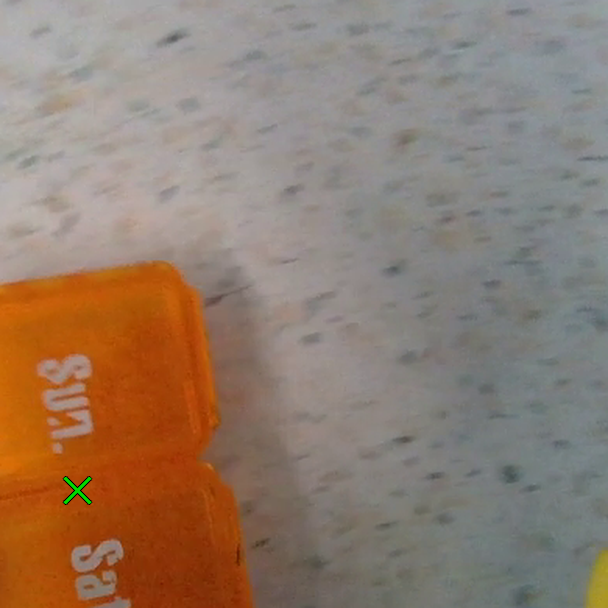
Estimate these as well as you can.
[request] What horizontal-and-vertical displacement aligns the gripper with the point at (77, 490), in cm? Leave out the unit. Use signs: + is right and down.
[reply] [-3.0, -1.5]
